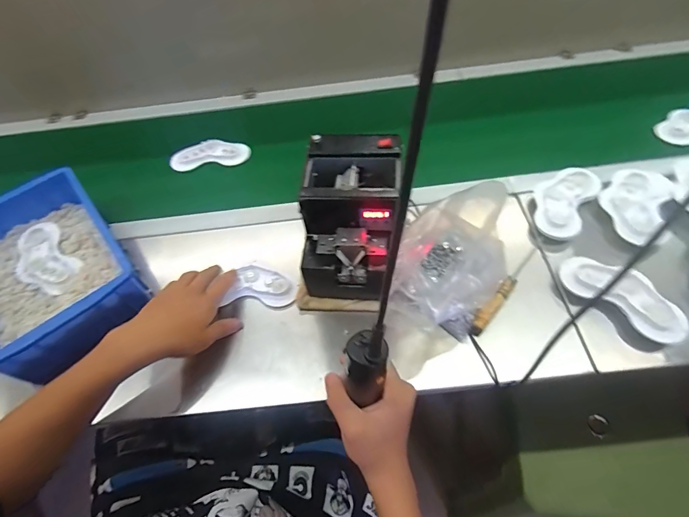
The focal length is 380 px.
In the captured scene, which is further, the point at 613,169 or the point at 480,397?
the point at 480,397

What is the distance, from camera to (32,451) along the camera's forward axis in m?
0.408

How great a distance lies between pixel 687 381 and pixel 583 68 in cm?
81.4

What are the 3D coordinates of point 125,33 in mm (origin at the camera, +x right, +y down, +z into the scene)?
(-539, -552, 943)

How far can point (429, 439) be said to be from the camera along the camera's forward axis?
113.6cm

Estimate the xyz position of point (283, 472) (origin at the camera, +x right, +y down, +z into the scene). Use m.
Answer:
(-0.088, 0.308, 0.552)

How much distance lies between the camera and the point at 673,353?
18.76 inches

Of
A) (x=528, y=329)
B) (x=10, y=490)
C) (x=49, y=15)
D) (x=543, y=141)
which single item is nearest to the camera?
(x=10, y=490)

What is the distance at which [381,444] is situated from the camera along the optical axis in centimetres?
36.5

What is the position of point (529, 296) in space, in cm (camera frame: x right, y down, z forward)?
(27.2, 5.5, 56.3)

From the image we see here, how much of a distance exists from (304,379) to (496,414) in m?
0.761

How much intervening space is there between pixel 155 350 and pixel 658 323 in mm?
615

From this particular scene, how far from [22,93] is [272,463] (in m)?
1.258

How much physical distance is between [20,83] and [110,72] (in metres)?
0.270

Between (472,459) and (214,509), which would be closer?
(214,509)

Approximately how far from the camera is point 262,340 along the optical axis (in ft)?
1.752

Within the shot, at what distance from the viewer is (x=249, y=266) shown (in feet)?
1.955

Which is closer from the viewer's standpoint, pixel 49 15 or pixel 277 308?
pixel 277 308

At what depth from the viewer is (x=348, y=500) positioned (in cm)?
52.3

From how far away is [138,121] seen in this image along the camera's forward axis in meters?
0.882

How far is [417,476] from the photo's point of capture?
1.111 m

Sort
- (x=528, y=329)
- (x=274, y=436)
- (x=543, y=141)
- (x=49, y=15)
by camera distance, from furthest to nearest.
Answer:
(x=49, y=15) → (x=543, y=141) → (x=274, y=436) → (x=528, y=329)

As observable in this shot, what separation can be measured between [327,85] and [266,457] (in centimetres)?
76.8
